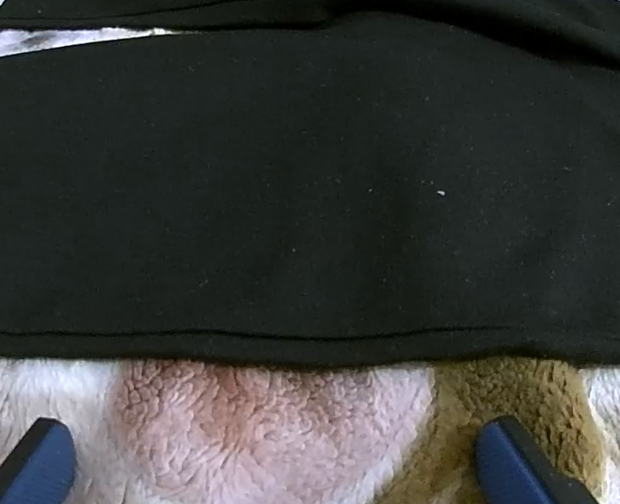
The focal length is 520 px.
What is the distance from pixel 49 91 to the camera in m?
0.184

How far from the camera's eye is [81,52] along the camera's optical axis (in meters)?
0.207

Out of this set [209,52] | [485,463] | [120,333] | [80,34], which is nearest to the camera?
[485,463]

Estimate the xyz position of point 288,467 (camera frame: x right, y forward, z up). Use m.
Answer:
(-0.004, 0.106, -0.046)

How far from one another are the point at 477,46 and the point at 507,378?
18.1 centimetres

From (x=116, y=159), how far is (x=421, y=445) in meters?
0.123

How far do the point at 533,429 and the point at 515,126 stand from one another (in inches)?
4.75

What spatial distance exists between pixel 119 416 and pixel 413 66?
0.569ft

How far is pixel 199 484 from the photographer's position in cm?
10.1

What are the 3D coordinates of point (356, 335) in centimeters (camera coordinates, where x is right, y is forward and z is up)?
(1.1, 12.1, -1.9)

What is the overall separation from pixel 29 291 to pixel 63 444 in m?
0.046

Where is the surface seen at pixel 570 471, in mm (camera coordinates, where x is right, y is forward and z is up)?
(60, 101, -49)

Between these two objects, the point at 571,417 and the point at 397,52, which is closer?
the point at 571,417

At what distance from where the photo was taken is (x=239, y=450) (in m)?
0.108

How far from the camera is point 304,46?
214mm

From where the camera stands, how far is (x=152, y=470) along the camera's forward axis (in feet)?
0.334

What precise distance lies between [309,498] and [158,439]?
0.036 metres

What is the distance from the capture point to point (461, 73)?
20.9 cm

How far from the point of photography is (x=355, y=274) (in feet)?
0.429

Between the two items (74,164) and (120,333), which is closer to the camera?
(120,333)

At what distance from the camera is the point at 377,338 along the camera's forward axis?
4.77 inches

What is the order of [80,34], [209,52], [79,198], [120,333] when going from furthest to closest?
[80,34]
[209,52]
[79,198]
[120,333]

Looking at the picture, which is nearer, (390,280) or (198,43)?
(390,280)
